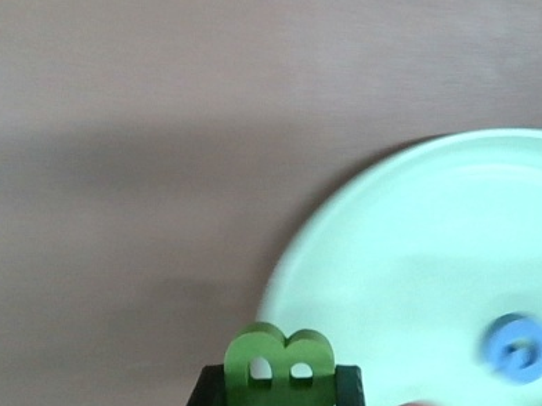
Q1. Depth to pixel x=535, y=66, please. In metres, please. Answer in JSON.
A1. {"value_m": 0.219}

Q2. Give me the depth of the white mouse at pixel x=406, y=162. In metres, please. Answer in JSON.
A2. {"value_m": null}

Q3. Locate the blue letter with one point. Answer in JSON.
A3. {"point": [521, 345]}

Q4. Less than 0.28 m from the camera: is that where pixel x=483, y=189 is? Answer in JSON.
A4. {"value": true}

